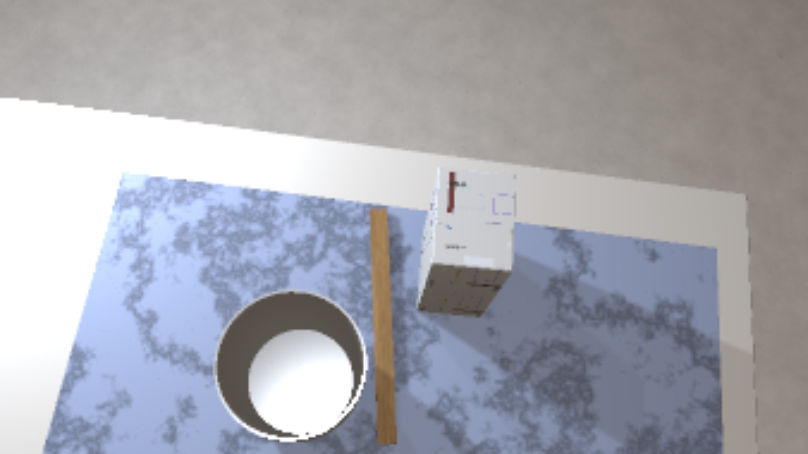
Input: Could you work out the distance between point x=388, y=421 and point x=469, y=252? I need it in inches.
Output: 7.4
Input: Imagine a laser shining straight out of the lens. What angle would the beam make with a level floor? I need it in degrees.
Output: 67
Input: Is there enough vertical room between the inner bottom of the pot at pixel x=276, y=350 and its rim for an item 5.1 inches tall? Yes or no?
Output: No.
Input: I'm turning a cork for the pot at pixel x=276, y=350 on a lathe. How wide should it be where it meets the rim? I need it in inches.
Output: 4.7
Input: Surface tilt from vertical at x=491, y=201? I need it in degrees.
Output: 90
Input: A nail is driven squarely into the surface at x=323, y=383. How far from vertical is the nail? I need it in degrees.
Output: 0
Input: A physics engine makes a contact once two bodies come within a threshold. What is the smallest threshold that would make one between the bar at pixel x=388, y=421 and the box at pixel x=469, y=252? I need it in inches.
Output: 1.0
